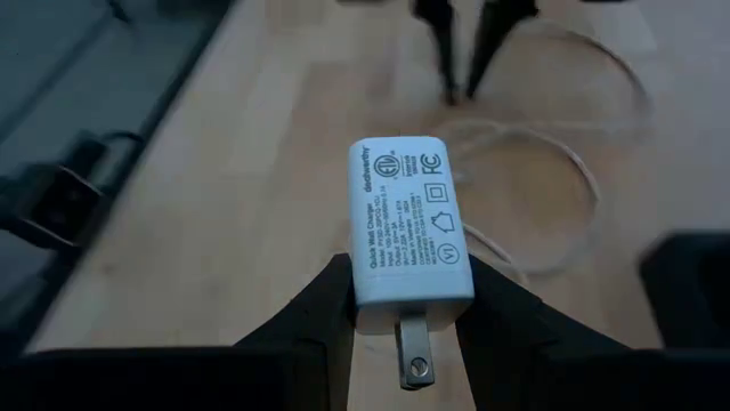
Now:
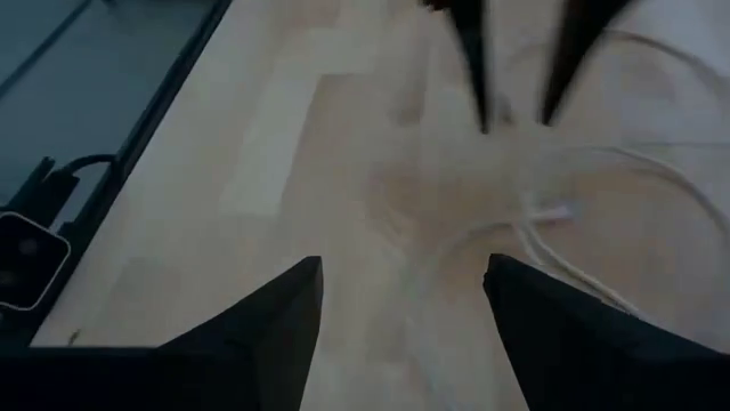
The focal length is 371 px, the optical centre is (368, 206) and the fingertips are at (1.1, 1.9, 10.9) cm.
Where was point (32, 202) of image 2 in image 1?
[75, 162]
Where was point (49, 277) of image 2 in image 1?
[87, 222]
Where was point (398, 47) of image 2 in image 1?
[374, 39]
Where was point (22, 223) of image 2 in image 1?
[69, 176]
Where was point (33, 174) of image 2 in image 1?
[73, 140]
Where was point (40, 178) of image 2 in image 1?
[80, 144]
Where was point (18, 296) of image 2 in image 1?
[65, 231]
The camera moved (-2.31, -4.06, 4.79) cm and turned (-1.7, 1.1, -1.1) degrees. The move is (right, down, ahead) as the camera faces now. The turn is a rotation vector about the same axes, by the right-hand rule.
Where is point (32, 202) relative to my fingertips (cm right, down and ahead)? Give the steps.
Same point in image 1: (75, 162)
Lens distortion: small
Corrected for the turn = (75, 162) rotated by (1.7, -1.1, 1.1) degrees = (63, 144)
Parallax in y = 144 - 202 = -58 px
Pixels from centre = 144 - 206 = -62 px
Depth = (focal length * move down - pixels from centre * move ahead) / parallax = (371 * (-4.06) - (-62) * 4.79) / (-58) = (-1506.26 - (-296.98)) / (-58) = -1209.28 / (-58) = 20.8 cm
Right of the camera ~ -19.1 cm
Down from the camera ~ -0.2 cm
Offset = (right, down, depth) - fingertips = (-19.1, -0.2, 20.8) - (1.1, 1.9, 10.9) = (-20.2, -2.1, 9.9) cm
Between the fingers? no
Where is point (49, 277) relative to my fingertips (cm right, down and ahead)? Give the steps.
Same point in image 1: (87, 222)
Lens distortion: small
Corrected for the turn = (87, 222) rotated by (1.7, -1.1, 1.1) degrees = (76, 206)
Parallax in y = 206 - 277 = -71 px
Pixels from centre = 206 - 206 = 0 px
Depth = (focal length * move down - pixels from centre * move ahead) / parallax = (371 * (-4.06) - 0 * 4.79) / (-71) = (-1506.26 - 0) / (-71) = -1506.26 / (-71) = 21.2 cm
Right of the camera ~ -18.5 cm
Down from the camera ~ 4.1 cm
Offset = (right, down, depth) - fingertips = (-18.5, 4.1, 21.2) - (1.1, 1.9, 10.9) = (-19.6, 2.2, 10.3) cm
Between the fingers? no
